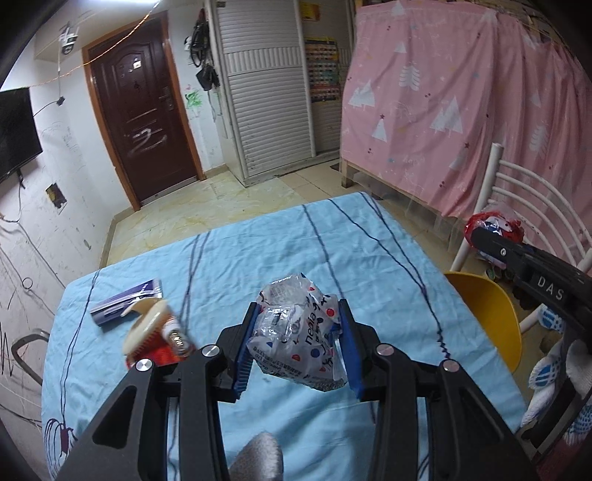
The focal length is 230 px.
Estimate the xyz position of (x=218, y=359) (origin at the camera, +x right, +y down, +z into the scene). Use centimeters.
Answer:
(-2.8, 3.8, 7.1)

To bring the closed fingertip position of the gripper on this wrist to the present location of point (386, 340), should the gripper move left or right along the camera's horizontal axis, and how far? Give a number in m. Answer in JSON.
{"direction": "right", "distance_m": 0.077}

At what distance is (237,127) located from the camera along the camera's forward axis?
1.619 metres

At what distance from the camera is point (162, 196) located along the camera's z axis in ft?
7.102

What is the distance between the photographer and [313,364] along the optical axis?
3.53 inches

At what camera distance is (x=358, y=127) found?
1.364 metres

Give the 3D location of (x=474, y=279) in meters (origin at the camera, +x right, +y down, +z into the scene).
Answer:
(0.341, 0.051, 0.338)

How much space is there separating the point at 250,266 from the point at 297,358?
18.4 centimetres

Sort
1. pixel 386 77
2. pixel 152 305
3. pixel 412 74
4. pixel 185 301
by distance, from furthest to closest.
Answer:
pixel 386 77 > pixel 412 74 > pixel 185 301 > pixel 152 305

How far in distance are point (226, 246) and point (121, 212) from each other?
2.536 metres

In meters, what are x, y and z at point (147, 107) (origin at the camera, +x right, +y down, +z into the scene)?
(-1.482, -1.434, 1.534)

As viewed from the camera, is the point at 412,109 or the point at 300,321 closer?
the point at 300,321

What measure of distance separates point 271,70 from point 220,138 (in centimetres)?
91.3

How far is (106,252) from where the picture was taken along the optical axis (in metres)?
1.536

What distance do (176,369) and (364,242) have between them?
9.66 inches

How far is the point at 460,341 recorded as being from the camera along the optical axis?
0.538 feet

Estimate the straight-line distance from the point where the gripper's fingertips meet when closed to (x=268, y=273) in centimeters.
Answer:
12.5

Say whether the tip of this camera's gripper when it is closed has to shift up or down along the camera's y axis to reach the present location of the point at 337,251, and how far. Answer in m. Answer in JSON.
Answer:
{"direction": "up", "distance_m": 0.035}

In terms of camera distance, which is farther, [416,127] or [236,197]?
[236,197]

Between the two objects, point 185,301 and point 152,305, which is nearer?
point 152,305

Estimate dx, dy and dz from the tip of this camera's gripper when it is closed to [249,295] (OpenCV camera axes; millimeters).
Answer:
(-51, 10, 102)

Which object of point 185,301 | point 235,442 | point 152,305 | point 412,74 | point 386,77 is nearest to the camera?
point 235,442

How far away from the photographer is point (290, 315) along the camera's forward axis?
10.0 centimetres

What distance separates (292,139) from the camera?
193.4cm

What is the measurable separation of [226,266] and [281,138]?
1.921 metres

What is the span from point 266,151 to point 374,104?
3.457 ft

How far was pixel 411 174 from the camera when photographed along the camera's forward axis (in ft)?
3.903
